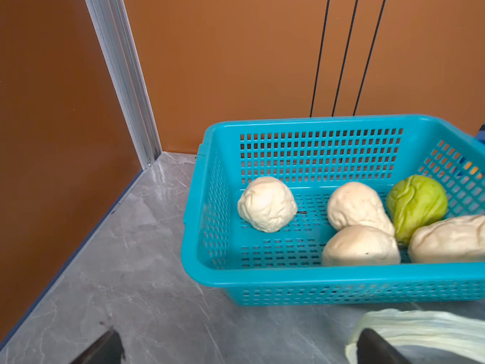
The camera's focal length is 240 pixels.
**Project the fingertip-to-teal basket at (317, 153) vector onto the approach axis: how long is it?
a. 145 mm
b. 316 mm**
b

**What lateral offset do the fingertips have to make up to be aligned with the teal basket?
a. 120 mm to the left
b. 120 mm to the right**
b

